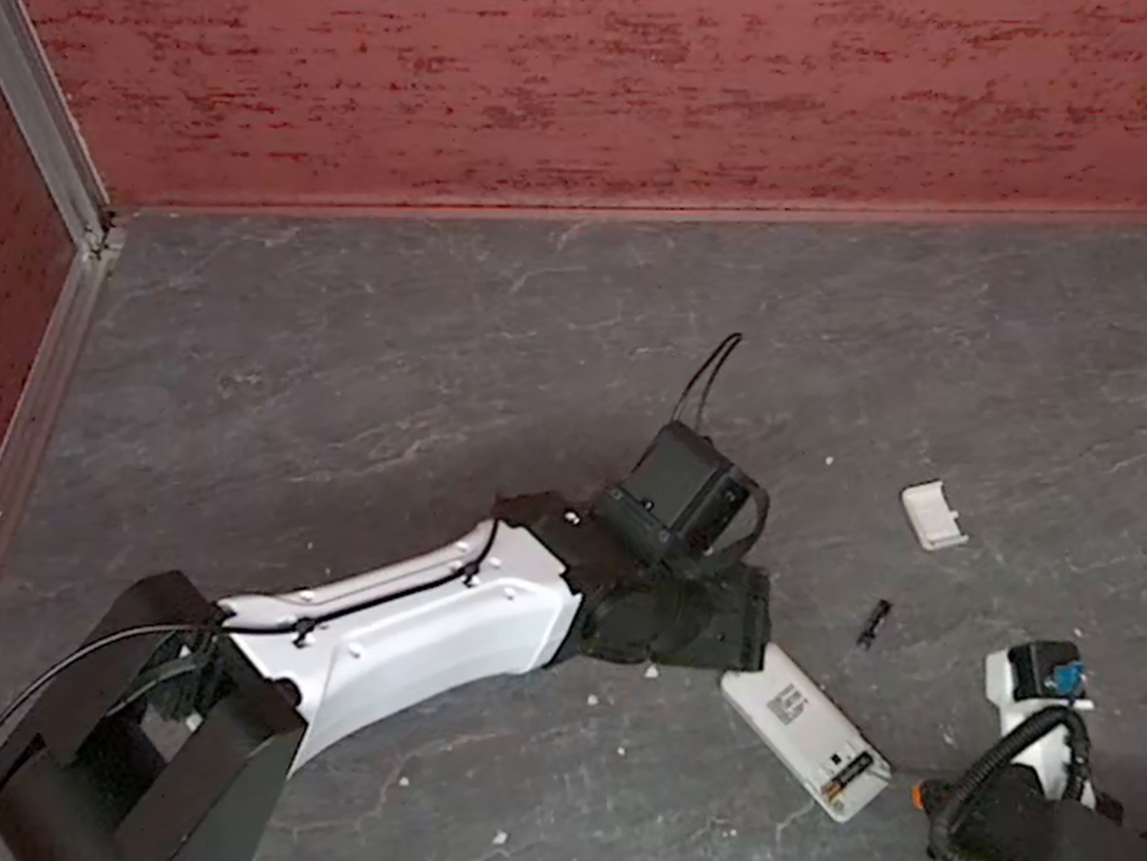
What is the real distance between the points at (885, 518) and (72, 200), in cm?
82.9
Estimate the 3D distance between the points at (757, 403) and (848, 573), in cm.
17.6
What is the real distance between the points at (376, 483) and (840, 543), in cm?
38.2
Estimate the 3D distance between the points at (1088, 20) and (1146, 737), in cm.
59.3
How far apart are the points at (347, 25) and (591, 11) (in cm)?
21.5
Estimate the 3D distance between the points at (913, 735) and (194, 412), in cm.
64.6
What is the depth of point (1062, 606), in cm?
98.0
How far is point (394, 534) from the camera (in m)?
1.019
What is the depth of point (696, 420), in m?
1.091
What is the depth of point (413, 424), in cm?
108.3
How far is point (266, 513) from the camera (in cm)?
102.8
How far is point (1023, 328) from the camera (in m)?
1.160
